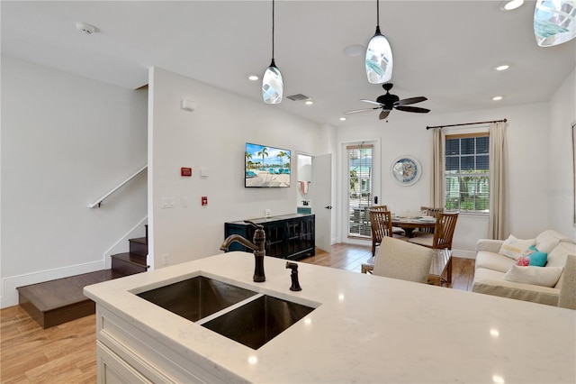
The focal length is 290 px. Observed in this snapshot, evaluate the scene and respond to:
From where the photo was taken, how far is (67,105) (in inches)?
146

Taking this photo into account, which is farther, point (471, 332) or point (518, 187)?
point (518, 187)

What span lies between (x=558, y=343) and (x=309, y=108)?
505 cm

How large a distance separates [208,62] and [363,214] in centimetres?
482

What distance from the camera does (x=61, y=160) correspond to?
3.69 m

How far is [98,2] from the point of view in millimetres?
2322

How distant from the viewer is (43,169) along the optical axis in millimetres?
3533

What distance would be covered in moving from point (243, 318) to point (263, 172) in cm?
393

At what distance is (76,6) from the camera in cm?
238

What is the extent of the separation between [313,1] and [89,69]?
297 centimetres

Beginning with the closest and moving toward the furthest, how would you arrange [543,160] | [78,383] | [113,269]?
1. [78,383]
2. [113,269]
3. [543,160]

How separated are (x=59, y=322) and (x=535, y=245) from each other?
17.2ft

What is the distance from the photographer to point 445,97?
4777mm

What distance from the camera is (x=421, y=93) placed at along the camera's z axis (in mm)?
4543

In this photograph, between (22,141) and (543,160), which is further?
(543,160)

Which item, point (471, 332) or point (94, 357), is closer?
point (471, 332)

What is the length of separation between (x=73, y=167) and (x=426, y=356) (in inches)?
174

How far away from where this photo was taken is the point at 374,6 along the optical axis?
2.35 metres

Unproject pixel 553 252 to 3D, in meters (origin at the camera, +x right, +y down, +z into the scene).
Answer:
(2.57, 0.59, 2.85)

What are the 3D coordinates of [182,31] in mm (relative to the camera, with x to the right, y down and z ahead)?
(-996, -1513, 2770)

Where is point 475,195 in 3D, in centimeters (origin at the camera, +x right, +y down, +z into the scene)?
(358, 6, 561)

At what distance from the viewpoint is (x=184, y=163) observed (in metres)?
3.85

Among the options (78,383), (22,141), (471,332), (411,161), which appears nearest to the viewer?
(471,332)
